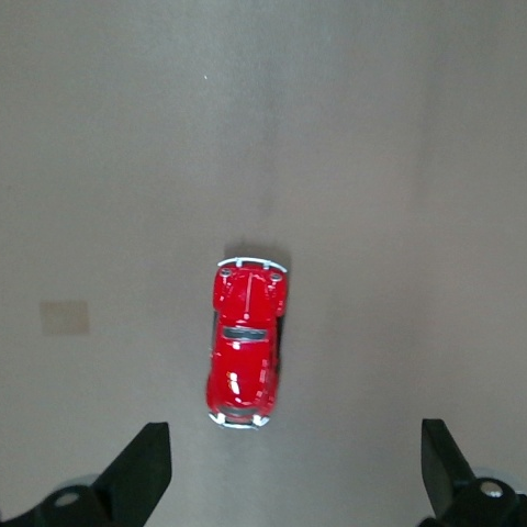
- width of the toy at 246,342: 4.0 cm.
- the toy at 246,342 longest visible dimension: 11.2 cm.
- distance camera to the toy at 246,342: 25.5 cm.
